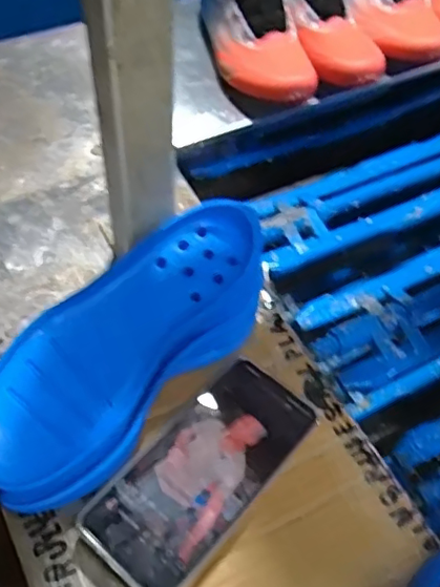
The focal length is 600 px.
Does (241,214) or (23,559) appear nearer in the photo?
(23,559)

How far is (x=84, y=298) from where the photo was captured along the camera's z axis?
0.41 m

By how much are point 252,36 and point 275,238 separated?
21.0cm

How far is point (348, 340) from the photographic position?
51.7 cm

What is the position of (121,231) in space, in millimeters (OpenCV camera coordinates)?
(-73, -46, 451)

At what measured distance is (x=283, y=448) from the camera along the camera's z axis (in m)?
0.40

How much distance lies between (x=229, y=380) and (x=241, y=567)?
124 mm

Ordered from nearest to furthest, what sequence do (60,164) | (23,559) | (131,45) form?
(131,45) < (23,559) < (60,164)

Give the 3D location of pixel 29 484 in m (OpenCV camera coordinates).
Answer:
(-0.112, 0.113, 0.355)

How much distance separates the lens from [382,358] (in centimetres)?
51.4

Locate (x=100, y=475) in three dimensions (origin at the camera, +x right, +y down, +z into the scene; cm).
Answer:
(-7.5, 11.4, 37.8)

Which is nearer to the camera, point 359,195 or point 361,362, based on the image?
point 361,362

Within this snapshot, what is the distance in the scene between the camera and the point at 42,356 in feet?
1.30

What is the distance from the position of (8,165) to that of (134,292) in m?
0.24

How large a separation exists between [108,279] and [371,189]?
1.150ft

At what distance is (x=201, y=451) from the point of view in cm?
39.7

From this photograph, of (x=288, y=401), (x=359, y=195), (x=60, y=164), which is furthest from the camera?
(x=359, y=195)

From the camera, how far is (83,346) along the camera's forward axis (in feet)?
1.33

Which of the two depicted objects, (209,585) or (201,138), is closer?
(209,585)

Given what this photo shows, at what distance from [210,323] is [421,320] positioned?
221 mm

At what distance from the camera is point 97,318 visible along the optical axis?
1.341 feet

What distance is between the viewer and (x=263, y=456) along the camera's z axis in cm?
39.9

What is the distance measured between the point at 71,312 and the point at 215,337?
10.1 centimetres
